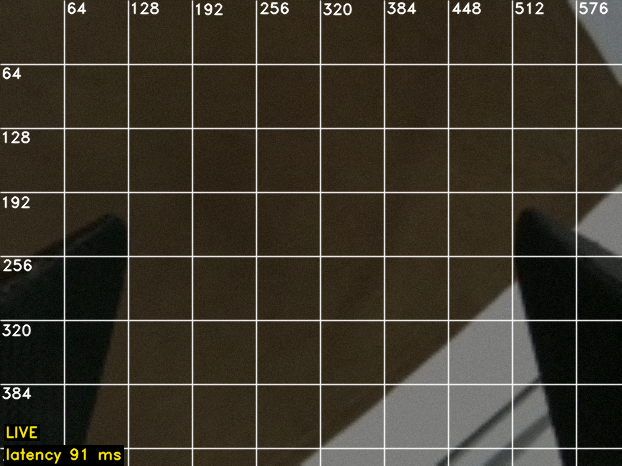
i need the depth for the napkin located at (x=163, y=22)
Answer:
298 millimetres.
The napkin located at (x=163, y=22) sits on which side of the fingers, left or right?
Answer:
Left.
